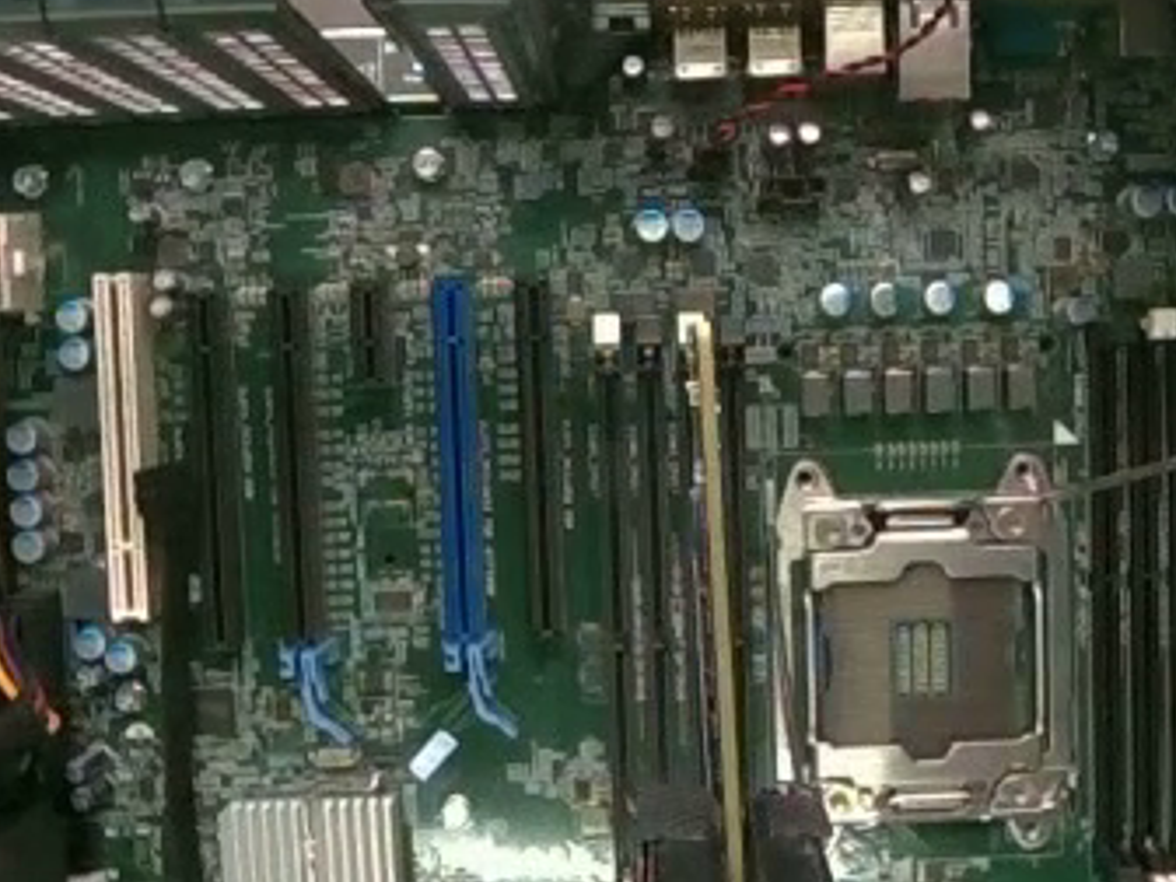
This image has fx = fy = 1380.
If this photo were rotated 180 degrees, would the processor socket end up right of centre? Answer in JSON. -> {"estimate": "no"}
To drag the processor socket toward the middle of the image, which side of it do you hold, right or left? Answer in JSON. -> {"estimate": "left"}
